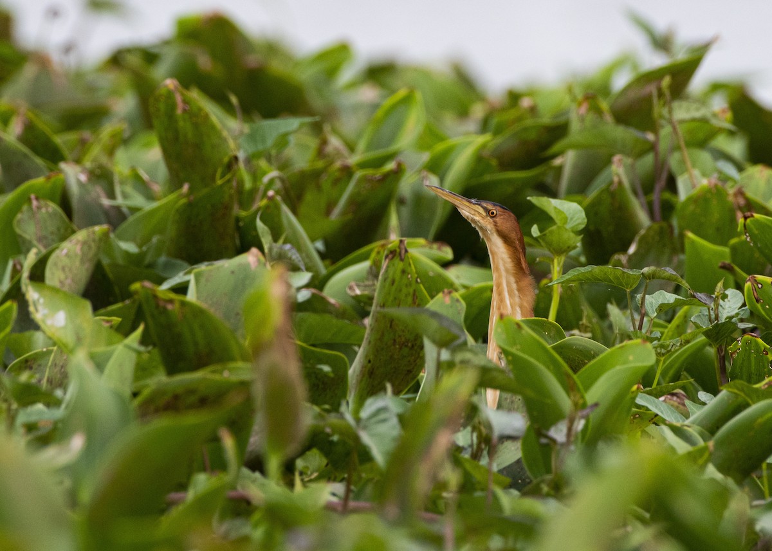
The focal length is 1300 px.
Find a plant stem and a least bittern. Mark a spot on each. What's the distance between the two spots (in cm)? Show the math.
Plant stem: pixel (679, 137), depth ≈ 106.8 cm
Least bittern: pixel (500, 265), depth ≈ 98.0 cm
Offset across the image ≈ 18.8 cm
Depth offset = 106.8 - 98.0 = 8.8 cm
Total distance = sqrt(offset across the image^2 + depth offset^2) = sqrt(18.8^2 + 8.8^2) = 20.8 cm
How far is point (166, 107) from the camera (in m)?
1.046
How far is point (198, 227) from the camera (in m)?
0.996
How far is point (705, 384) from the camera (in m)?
0.944
